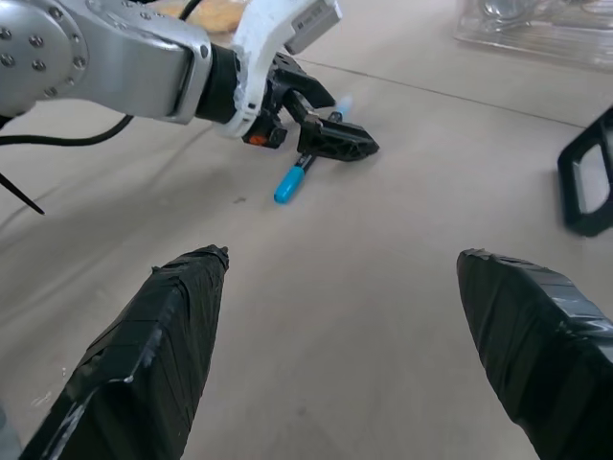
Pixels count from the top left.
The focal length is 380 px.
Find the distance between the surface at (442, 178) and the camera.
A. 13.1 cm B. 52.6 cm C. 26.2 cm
C
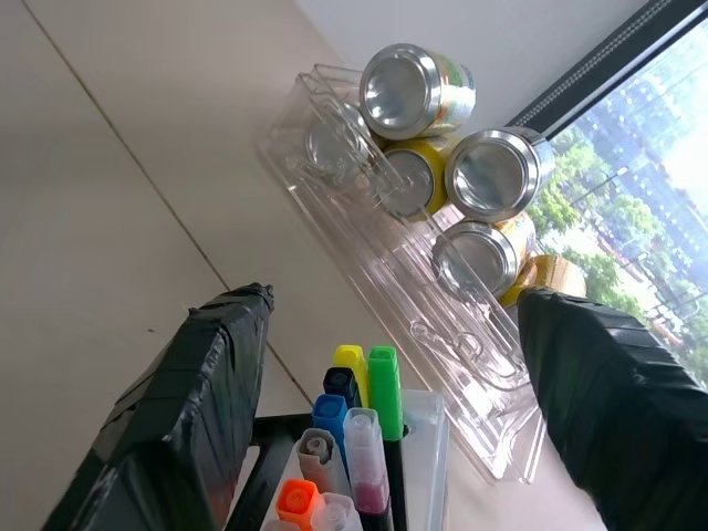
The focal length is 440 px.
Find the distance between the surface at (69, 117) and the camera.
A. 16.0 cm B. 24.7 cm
B
